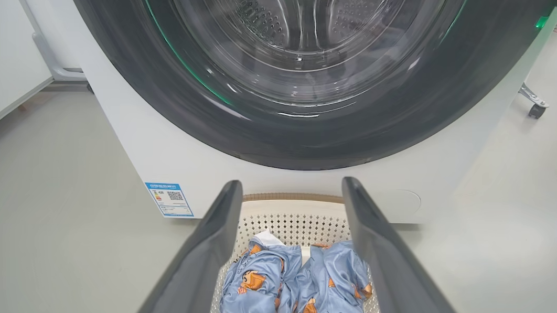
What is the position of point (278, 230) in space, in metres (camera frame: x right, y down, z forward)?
(0.000, 0.148, 0.511)

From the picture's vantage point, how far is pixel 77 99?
1029mm

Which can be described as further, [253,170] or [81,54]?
[253,170]

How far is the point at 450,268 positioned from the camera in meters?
0.498

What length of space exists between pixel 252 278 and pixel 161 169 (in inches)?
9.85

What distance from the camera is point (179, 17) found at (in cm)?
31.0

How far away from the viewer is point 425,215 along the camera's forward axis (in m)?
0.522

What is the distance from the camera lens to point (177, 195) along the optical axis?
521mm

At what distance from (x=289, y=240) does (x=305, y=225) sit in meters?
0.056

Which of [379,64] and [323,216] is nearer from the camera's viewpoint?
[379,64]

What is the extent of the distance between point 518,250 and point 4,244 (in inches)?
44.15

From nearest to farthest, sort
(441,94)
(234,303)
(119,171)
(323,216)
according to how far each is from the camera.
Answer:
(441,94) < (234,303) < (323,216) < (119,171)

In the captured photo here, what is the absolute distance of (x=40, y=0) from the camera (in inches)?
33.34

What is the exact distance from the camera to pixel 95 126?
35.21 inches

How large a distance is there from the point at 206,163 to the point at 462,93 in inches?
15.35

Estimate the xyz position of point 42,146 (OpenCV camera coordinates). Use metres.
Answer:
(-0.744, -0.031, 0.810)

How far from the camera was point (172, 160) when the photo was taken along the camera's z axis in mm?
458
